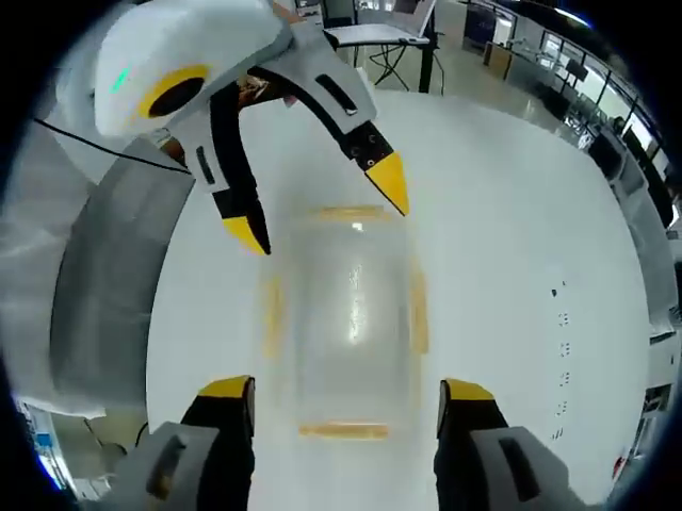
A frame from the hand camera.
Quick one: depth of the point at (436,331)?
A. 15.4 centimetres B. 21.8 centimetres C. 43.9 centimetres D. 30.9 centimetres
B.
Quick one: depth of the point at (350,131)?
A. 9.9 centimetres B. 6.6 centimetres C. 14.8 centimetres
A.
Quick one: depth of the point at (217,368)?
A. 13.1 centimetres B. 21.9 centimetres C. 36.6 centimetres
B.
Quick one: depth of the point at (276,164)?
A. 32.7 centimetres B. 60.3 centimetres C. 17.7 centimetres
A.
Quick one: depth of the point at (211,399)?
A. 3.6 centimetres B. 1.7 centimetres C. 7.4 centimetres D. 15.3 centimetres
C.
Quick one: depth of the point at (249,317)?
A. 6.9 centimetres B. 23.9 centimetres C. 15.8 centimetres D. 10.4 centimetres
B.
